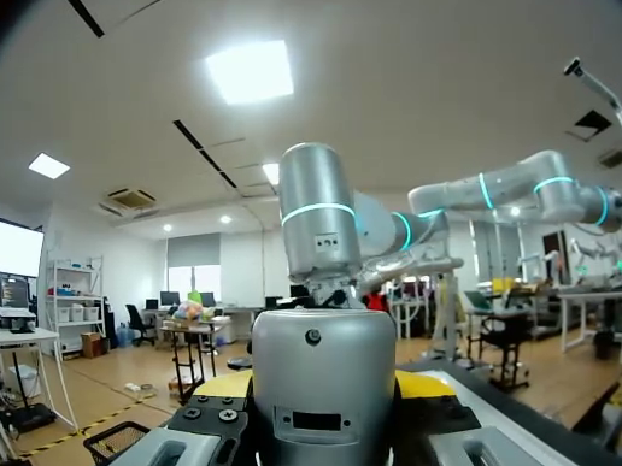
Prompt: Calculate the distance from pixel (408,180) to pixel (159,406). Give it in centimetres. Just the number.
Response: 420.7

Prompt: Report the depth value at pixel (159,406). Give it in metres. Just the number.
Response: 1.592

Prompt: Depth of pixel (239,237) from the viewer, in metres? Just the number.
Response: 5.092

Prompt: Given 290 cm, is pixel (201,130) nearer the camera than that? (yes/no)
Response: yes

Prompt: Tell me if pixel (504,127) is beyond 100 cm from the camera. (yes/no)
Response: yes

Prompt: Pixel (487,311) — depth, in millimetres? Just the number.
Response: 1818

